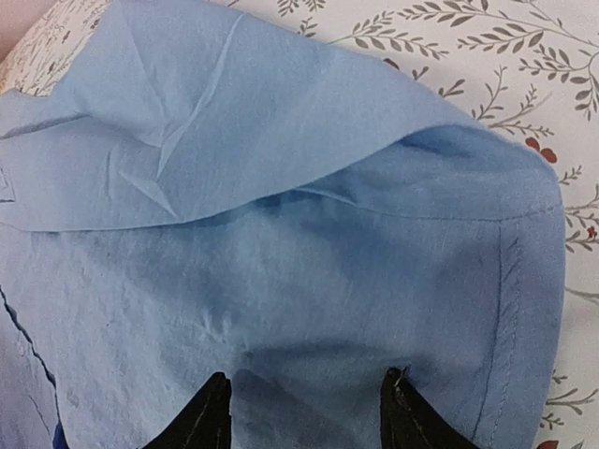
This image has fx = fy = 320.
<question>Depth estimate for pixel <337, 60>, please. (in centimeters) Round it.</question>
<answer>about 11 centimeters</answer>
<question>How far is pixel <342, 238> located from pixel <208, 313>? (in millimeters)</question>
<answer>about 56 millimeters</answer>
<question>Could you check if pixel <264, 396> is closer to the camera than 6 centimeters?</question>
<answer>no</answer>
